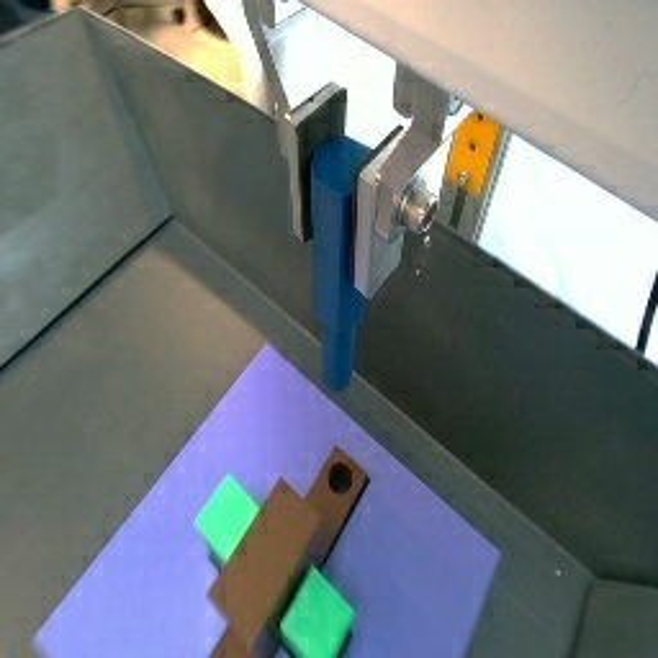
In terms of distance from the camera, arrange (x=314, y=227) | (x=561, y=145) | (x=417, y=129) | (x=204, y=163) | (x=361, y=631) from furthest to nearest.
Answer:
(x=204, y=163)
(x=361, y=631)
(x=314, y=227)
(x=417, y=129)
(x=561, y=145)

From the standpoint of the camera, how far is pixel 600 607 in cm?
31.2

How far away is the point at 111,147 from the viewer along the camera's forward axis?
48.3cm

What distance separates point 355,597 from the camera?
27.5cm

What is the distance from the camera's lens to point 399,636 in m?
0.265

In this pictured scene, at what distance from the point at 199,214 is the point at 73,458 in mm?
241

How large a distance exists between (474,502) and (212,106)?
38.1cm

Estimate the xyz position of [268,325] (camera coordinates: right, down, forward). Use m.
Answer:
(-0.059, -0.003, 0.448)

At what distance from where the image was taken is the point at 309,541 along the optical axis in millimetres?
220

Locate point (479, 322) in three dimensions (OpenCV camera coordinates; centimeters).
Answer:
(12.6, -0.4, 32.0)

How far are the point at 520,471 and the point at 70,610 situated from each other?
0.353 m

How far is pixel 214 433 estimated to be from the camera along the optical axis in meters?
0.329

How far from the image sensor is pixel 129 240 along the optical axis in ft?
1.609

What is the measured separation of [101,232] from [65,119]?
10.2cm

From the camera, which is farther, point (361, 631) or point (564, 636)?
point (564, 636)

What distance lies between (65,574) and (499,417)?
0.375 m

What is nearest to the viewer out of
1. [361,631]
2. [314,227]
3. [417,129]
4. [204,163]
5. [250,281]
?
[417,129]

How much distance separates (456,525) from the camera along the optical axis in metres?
0.298

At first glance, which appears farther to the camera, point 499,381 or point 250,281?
point 250,281

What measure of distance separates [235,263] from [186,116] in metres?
0.131

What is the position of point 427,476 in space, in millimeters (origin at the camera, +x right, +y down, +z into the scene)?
(99, 103, 371)

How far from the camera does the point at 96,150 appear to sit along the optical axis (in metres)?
0.474

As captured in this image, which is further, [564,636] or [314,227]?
[564,636]
